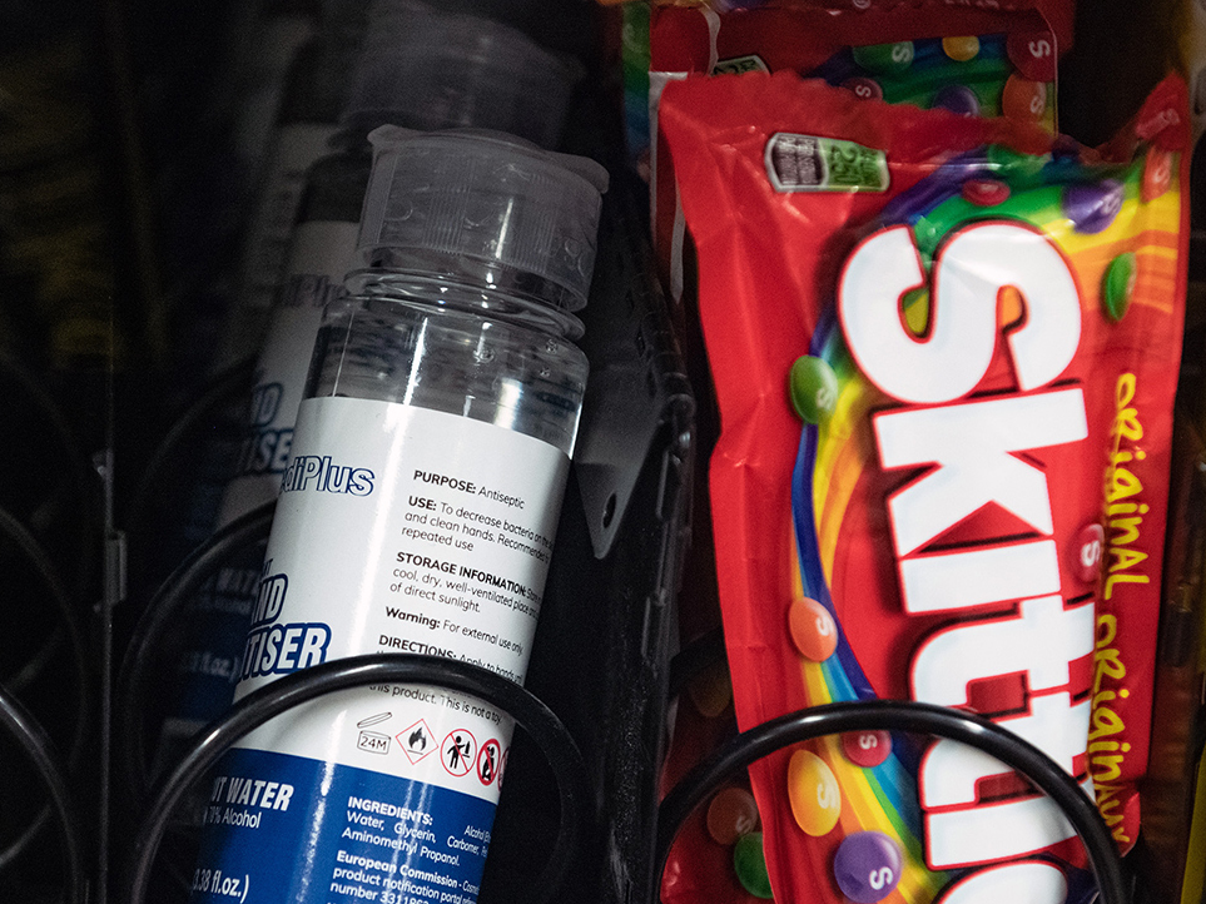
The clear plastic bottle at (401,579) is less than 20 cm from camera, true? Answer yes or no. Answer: No
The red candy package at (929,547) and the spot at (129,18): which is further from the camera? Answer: spot at (129,18)
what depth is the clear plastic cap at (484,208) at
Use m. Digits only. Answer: 0.328
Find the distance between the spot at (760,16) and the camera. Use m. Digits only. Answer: 0.341
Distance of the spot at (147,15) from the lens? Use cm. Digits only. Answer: 39.4
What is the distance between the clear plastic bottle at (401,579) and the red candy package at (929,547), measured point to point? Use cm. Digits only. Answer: 7.3
